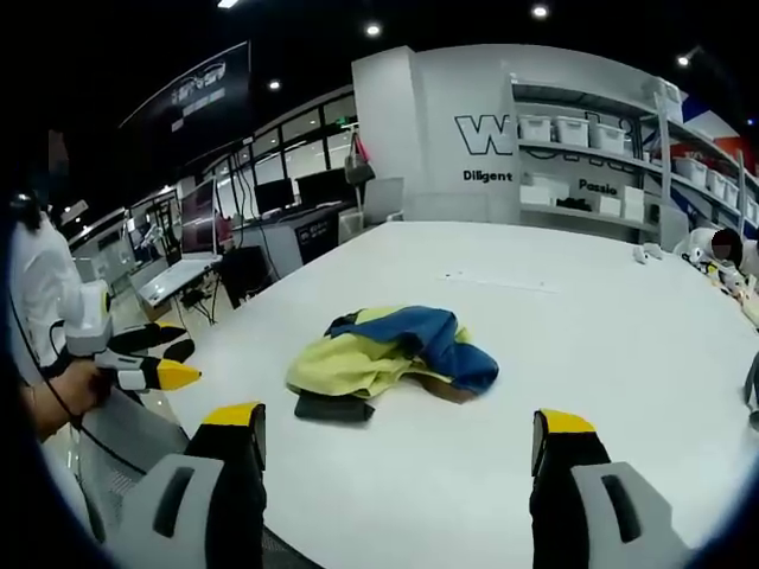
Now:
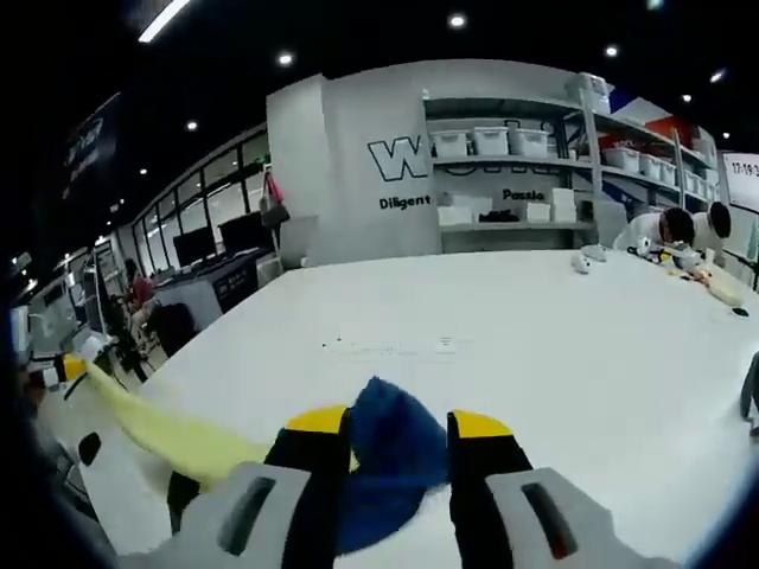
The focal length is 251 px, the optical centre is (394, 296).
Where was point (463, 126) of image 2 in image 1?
[546, 112]
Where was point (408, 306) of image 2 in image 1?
[509, 259]
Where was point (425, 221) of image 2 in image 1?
[506, 196]
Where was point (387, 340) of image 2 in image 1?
[498, 278]
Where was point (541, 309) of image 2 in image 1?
[607, 279]
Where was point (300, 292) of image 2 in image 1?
[408, 238]
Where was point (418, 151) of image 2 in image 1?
[503, 130]
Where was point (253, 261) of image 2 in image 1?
[335, 213]
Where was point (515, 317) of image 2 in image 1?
[589, 279]
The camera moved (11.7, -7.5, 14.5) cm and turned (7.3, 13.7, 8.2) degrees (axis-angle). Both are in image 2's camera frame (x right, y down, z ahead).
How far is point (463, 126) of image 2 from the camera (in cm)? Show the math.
Same point in image 1: (546, 112)
Lens distortion: too large to triangulate
Depth ≈ 203.9 cm
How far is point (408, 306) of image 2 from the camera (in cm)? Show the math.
Same point in image 1: (509, 259)
Lens distortion: too large to triangulate
Depth ≈ 57.3 cm
